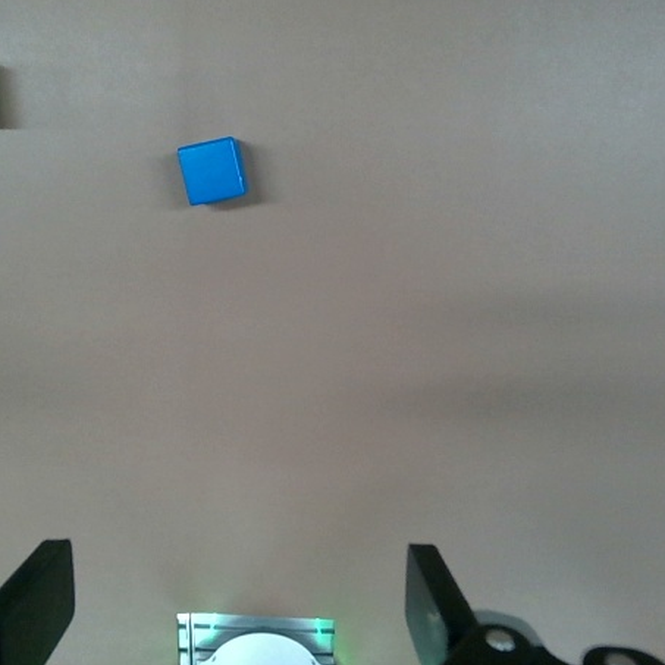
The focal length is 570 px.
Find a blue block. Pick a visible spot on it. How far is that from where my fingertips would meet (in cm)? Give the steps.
Where the fingertips would meet: at (246, 557), depth ≈ 16.4 cm
Blue block: at (213, 168), depth ≈ 48.9 cm
Ahead = object depth - fingertip depth = 48.9 - 16.4 = 32.5 cm
Right of the fingertips ≈ -5.0 cm
Down from the fingertips ≈ -21.7 cm
Total distance = √(ahead² + right² + down²) = √(32.5² + (-5.0)² + (-21.7)²) = 39.4 cm
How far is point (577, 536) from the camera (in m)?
0.649
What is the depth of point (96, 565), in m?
0.678
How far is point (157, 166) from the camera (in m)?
0.535
